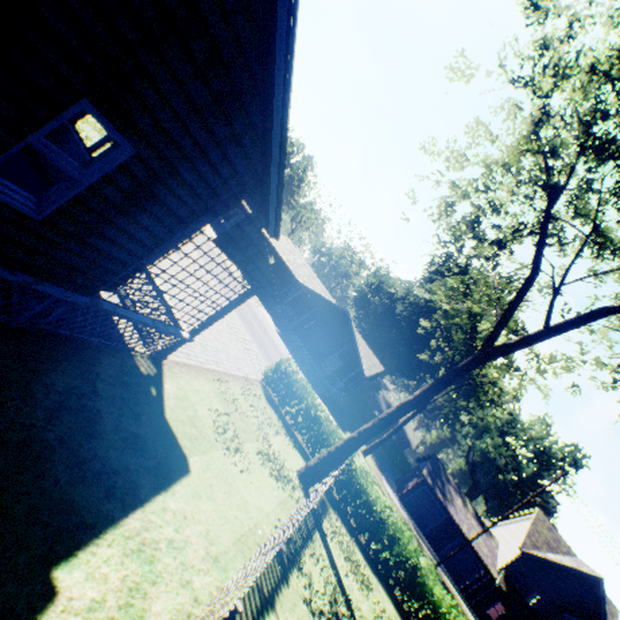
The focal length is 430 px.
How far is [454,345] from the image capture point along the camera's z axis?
117ft

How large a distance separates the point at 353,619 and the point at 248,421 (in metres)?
6.71

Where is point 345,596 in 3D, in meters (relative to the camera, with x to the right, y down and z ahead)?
(1.09, 8.64, 13.27)

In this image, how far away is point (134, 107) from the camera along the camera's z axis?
5153 mm

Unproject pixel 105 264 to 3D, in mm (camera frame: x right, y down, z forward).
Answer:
(-3427, -769, 7278)

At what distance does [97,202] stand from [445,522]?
149 feet

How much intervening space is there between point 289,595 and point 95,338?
7.24 meters

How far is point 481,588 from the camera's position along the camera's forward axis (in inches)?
1601

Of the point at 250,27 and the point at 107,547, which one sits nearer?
the point at 250,27

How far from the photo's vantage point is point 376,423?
54.5 feet

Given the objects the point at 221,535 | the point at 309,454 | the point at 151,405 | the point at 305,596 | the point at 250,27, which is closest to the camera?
the point at 250,27

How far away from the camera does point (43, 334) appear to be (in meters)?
7.90

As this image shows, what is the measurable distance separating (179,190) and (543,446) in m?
86.2

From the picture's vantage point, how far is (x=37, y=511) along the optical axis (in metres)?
5.50

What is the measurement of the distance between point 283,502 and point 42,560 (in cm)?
926

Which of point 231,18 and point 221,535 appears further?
point 221,535

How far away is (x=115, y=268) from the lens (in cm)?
751

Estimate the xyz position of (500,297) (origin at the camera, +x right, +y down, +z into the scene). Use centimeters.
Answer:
(748, -52, 1678)

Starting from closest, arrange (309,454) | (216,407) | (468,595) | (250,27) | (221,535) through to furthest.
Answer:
1. (250,27)
2. (221,535)
3. (216,407)
4. (309,454)
5. (468,595)

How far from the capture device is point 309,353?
44.8 metres

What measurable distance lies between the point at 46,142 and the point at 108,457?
7.18 meters

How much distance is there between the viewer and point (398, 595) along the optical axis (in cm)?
1821
